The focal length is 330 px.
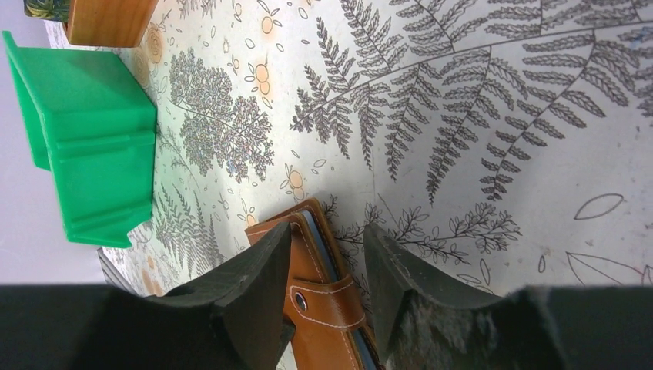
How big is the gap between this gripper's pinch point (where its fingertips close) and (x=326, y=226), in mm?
8

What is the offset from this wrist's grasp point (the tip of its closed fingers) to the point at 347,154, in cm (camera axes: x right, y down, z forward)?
(0.9, -3.4, 0.2)

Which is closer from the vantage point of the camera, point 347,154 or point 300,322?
point 347,154

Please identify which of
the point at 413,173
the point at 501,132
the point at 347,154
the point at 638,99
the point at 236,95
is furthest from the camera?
the point at 236,95

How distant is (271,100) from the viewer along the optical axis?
179 mm

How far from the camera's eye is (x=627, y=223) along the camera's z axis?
0.09 meters

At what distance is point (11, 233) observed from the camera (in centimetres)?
57.0

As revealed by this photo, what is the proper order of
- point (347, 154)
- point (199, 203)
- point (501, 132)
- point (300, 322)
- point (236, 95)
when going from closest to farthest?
point (501, 132) → point (347, 154) → point (300, 322) → point (236, 95) → point (199, 203)

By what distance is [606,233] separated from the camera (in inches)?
3.65

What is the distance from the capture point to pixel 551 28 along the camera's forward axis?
0.295 feet

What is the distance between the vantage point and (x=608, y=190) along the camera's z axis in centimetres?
9.0

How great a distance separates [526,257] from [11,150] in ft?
2.42

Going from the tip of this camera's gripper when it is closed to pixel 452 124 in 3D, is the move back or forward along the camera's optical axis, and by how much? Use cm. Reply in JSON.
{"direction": "back", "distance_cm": 3.4}

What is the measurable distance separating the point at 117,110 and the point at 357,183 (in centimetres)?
22.3

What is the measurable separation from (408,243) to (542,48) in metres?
0.08

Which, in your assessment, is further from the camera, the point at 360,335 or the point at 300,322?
the point at 300,322

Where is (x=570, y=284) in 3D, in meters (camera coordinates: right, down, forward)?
(0.074, 0.030, 0.102)

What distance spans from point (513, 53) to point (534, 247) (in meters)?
0.06

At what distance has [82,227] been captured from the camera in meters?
0.30

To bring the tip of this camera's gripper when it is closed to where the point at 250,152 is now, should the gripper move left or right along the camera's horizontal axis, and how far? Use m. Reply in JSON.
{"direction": "left", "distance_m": 0.048}

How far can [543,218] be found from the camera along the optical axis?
103mm

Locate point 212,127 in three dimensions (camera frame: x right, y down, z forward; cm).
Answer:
(-8.1, -4.2, 22.9)

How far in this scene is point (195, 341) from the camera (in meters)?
0.05

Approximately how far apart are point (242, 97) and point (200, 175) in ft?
0.30

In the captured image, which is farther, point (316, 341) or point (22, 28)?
point (22, 28)

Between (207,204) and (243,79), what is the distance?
11.5cm

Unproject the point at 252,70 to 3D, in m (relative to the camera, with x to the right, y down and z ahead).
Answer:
(-0.042, -0.065, 0.184)
